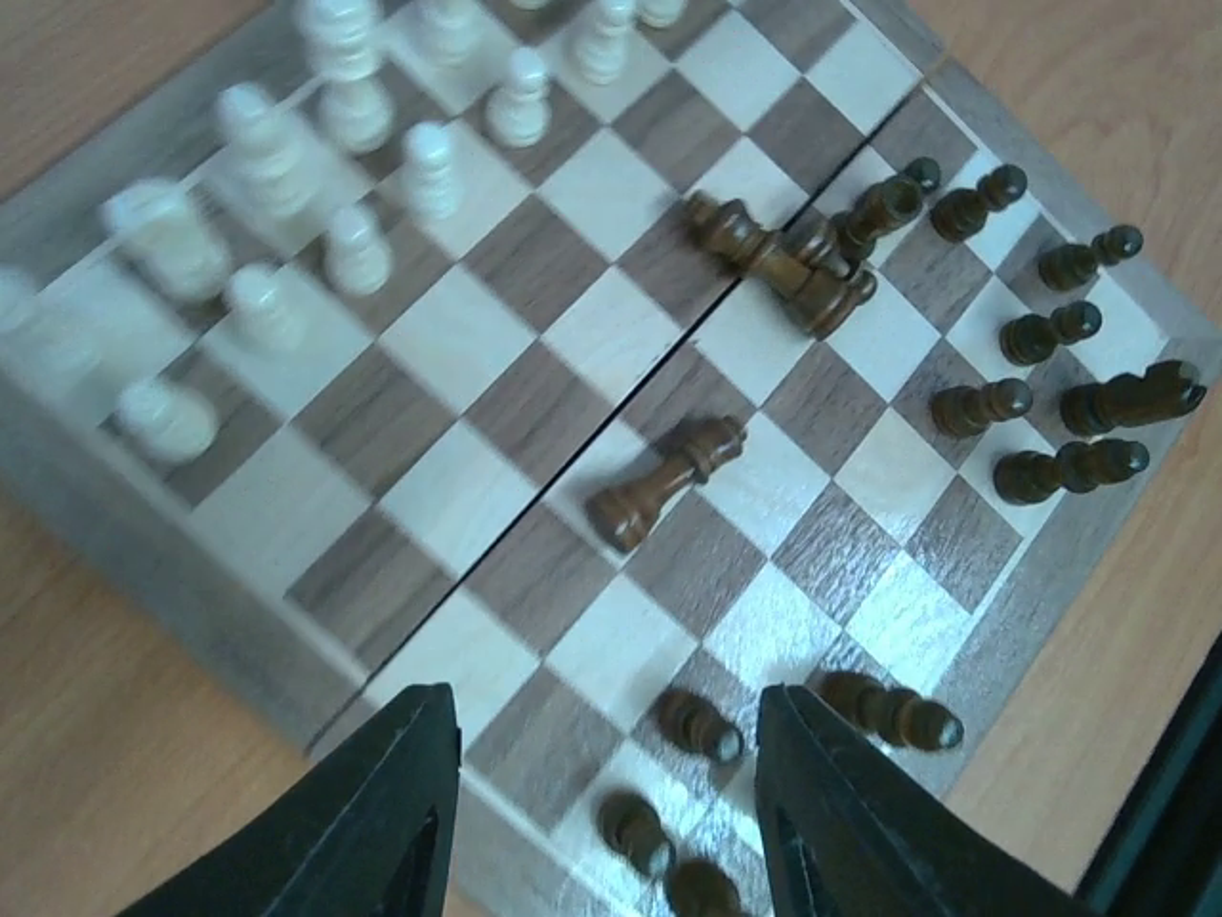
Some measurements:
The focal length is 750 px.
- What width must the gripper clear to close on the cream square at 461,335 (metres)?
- 0.030 m
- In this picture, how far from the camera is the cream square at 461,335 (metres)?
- 0.198 m
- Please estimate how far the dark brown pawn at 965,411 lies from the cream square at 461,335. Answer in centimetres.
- 14.6 cm
